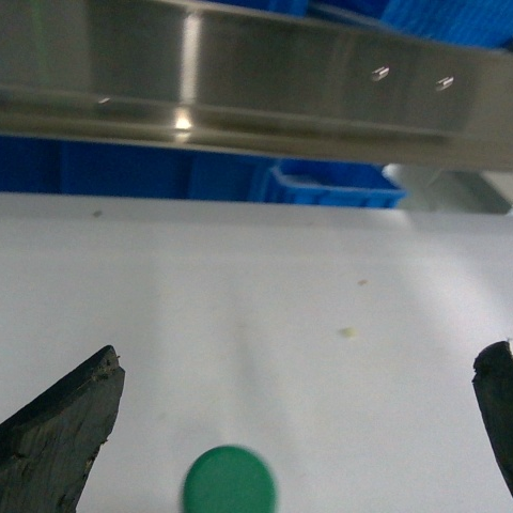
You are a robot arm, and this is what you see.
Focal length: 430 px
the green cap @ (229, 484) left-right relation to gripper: Left.
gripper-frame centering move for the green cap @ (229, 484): Left by 0.020 m and down by 0.083 m.
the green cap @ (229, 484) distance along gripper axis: 0.021 m.
